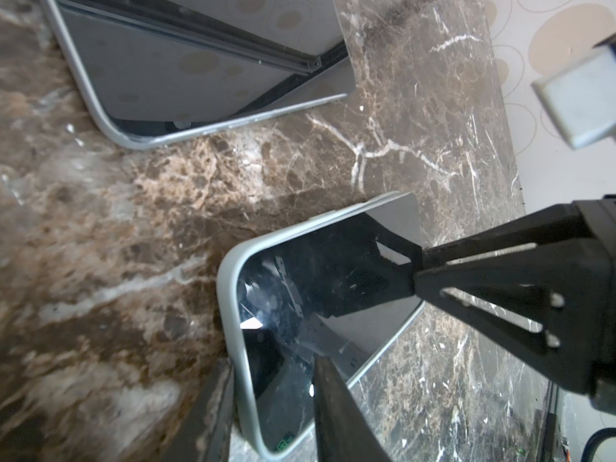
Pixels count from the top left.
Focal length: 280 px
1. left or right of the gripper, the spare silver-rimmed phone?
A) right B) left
B)
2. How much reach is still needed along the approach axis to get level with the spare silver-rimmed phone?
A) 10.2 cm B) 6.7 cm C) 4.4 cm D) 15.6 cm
C)
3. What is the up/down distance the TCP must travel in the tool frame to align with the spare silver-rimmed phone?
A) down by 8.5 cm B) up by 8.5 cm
B)
